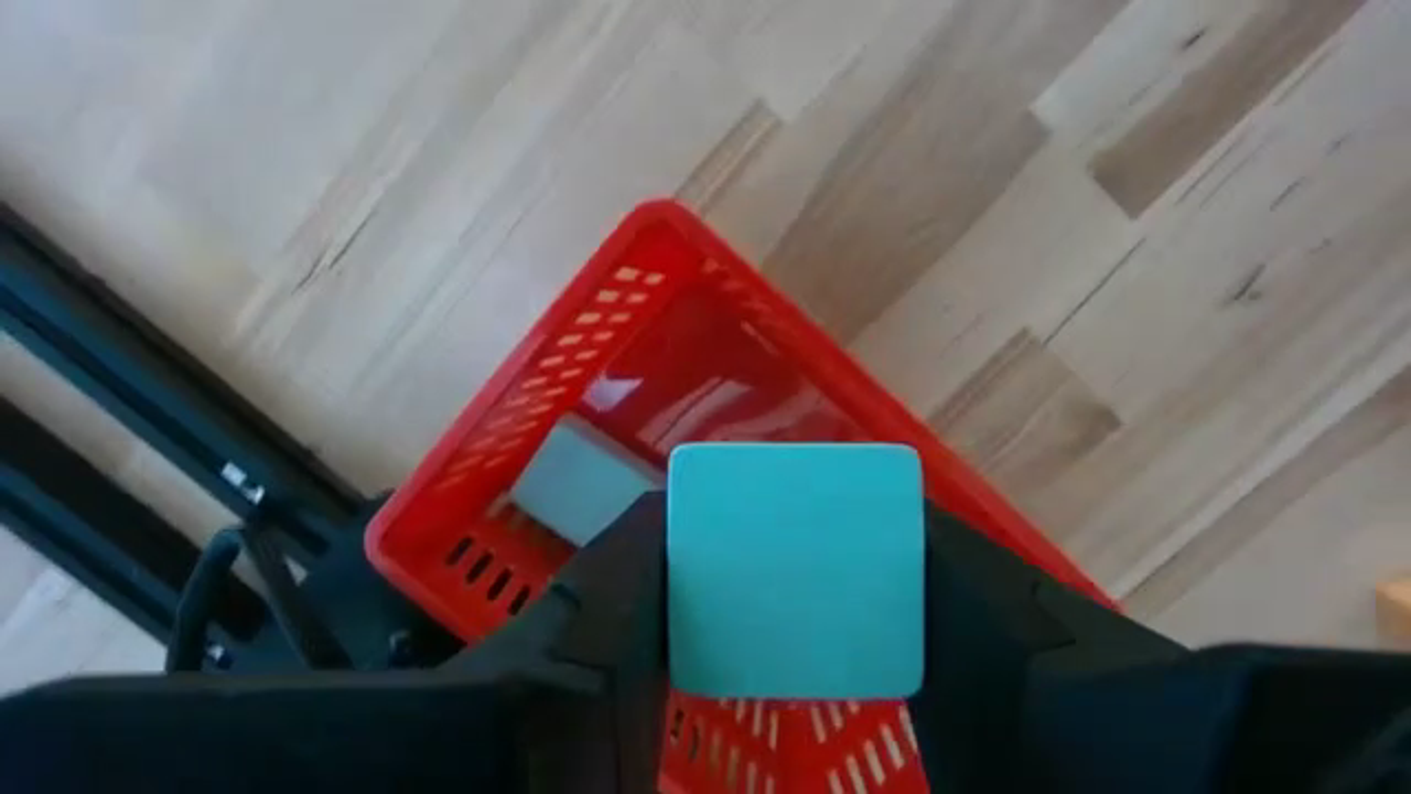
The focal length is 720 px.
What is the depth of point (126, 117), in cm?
20.4
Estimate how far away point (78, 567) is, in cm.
21.9
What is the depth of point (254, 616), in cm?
22.7
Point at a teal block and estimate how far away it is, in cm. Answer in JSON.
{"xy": [796, 521], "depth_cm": 8.4}
